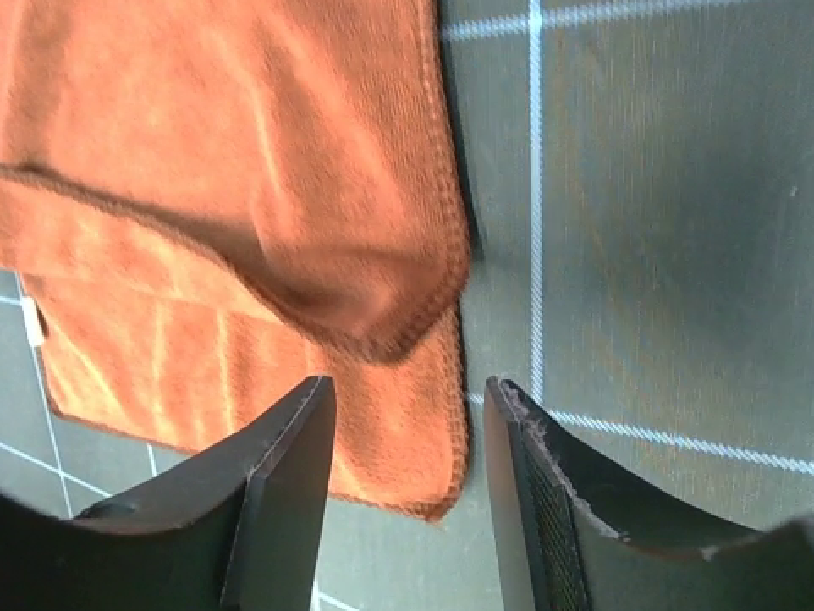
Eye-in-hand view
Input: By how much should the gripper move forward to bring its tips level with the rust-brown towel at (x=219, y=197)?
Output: roughly 11.1 centimetres
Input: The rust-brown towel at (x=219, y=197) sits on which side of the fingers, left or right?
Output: left
